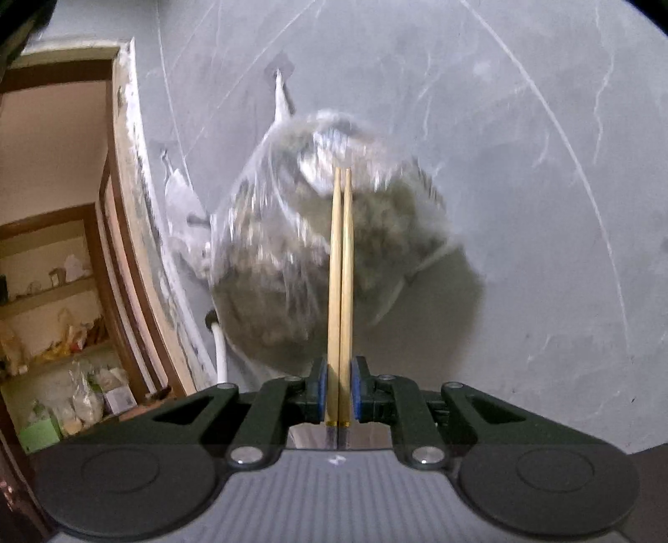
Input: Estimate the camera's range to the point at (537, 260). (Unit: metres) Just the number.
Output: 0.24
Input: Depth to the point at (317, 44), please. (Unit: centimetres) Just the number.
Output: 32
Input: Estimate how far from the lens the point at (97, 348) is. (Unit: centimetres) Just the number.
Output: 125
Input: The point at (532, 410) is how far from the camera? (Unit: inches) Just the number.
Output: 11
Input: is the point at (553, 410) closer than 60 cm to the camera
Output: Yes.
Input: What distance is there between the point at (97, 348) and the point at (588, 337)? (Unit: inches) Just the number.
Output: 72
